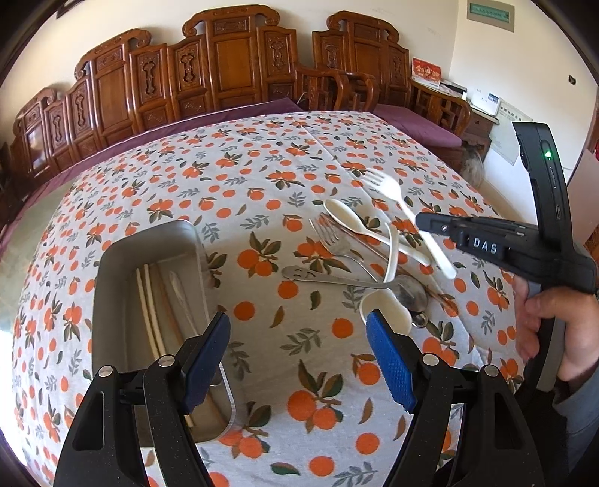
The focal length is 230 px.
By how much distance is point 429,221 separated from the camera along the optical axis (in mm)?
194

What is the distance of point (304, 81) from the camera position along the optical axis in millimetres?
928

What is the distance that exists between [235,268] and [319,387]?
0.151m

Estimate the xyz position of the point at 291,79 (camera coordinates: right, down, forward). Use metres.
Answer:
(-0.041, -0.972, 1.003)

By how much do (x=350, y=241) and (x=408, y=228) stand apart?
0.095m

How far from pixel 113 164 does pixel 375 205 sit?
0.658 metres

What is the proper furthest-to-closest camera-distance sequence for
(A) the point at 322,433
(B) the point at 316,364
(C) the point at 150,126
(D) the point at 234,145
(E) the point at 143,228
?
(C) the point at 150,126 > (D) the point at 234,145 > (E) the point at 143,228 > (B) the point at 316,364 > (A) the point at 322,433

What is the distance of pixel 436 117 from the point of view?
40.83 inches

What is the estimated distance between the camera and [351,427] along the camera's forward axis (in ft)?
0.492

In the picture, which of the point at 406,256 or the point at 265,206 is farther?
the point at 265,206

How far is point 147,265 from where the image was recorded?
0.776ft

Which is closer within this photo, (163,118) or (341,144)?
(341,144)

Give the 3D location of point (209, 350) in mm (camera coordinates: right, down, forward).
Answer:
(-39, 41, 88)

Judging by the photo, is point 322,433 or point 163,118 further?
point 163,118

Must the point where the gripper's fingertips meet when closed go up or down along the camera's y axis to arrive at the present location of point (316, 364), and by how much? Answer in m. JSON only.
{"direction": "down", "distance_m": 0.062}

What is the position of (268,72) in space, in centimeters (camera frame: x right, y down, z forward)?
(-16.7, -98.3, 95.0)

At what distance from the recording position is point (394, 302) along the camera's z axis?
0.216m

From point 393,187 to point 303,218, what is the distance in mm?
177

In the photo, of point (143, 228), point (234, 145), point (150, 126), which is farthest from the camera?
point (150, 126)

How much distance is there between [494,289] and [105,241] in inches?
23.21

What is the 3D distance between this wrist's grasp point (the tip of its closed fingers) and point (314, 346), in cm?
8.5

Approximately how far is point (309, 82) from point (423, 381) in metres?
1.188

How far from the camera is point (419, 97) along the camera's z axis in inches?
43.49

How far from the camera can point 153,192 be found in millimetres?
343

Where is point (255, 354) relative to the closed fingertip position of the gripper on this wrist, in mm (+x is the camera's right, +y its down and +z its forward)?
(-39, 55, 61)

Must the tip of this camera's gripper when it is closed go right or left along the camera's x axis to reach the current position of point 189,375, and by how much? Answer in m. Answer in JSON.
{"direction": "left", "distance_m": 0.040}

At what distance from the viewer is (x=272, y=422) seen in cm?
15.3
